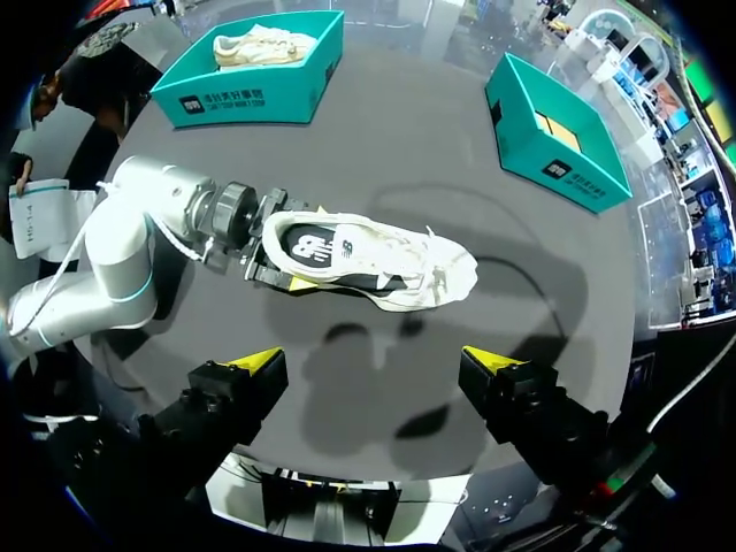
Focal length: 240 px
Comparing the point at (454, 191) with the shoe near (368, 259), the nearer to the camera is the shoe near (368, 259).
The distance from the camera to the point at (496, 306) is 37.1 cm.
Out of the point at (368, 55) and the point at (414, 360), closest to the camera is the point at (414, 360).
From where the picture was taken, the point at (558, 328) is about 37.4 cm away.
